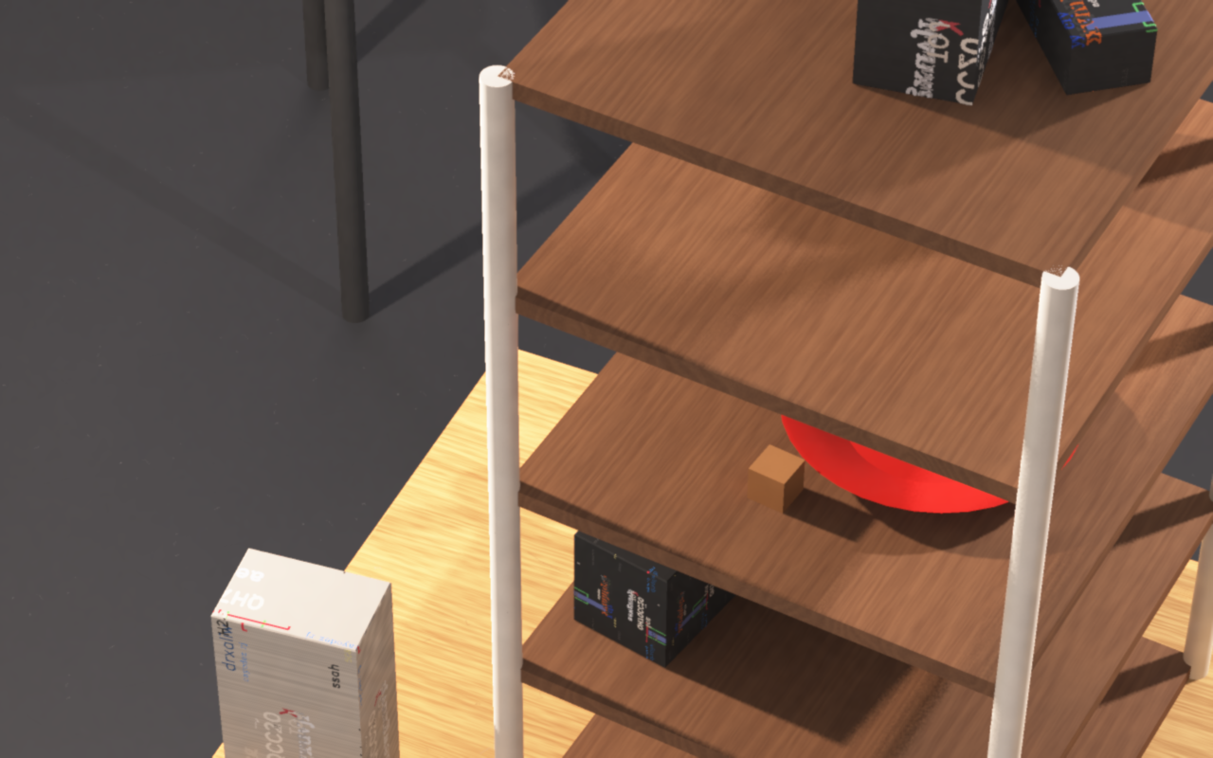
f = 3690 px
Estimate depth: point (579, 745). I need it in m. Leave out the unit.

2.33

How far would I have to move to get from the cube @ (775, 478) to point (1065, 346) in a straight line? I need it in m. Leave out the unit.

0.30

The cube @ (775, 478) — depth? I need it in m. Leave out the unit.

2.05

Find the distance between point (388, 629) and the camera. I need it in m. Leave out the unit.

2.23

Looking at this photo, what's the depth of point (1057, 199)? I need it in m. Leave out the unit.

1.81

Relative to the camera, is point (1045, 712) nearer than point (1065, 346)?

no

